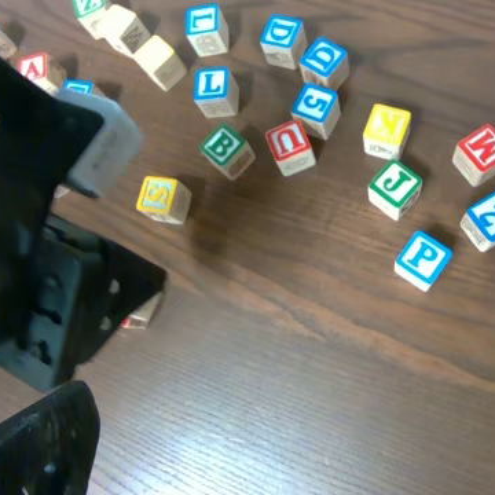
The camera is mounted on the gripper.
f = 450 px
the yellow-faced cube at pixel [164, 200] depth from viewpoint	361 millimeters
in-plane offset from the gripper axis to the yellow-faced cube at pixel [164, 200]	left: 120 millimeters and down: 45 millimeters
